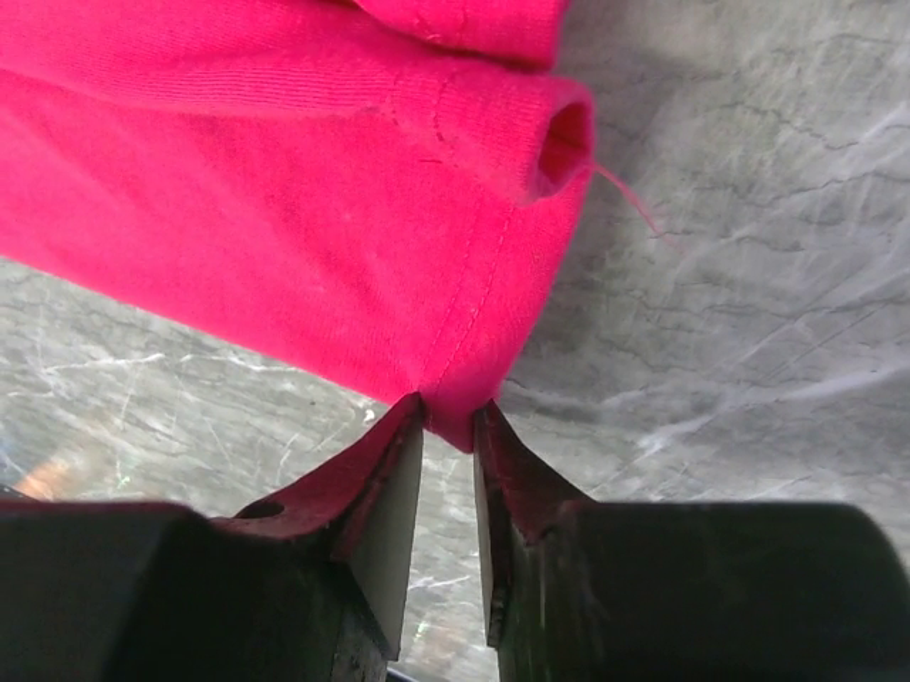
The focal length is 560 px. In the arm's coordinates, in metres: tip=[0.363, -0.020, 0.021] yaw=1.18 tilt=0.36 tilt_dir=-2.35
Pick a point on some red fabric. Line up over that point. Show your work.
Red fabric: at (330, 191)
Where the gripper would land: (446, 407)
Gap right in the image ~ -0.028 m
Gap up in the image ~ 0.055 m
Image right, in the arm's axes = (cos(yaw), sin(yaw)) = (cos(1.18), sin(1.18)) = (0.381, 0.925)
Image up, in the arm's axes = (-sin(yaw), cos(yaw)) = (-0.925, 0.381)
Move = gap right * image right + gap up * image up = -0.028 * (0.381, 0.925) + 0.055 * (-0.925, 0.381) = (-0.062, -0.005) m
New position = tip + move = (0.363, -0.020) + (-0.062, -0.005) = (0.301, -0.025) m
Distance to move = sqrt((-0.062)**2 + (-0.005)**2) = 0.062 m
Lined up already (within 0.02 m)? 0.062 >= 0.02, so no
